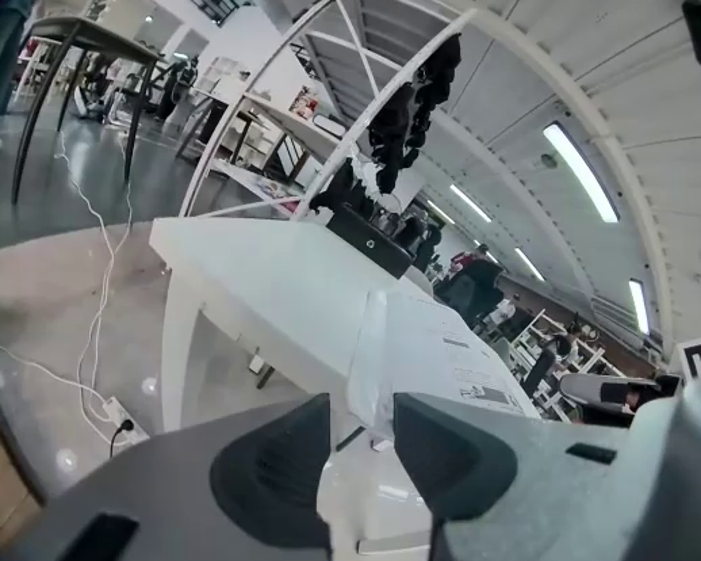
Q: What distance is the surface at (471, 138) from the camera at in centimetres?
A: 243.3
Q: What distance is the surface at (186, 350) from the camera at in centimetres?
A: 18.5
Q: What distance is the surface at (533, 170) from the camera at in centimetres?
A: 199.4
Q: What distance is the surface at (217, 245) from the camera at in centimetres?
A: 15.4
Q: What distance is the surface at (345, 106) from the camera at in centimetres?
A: 128.4
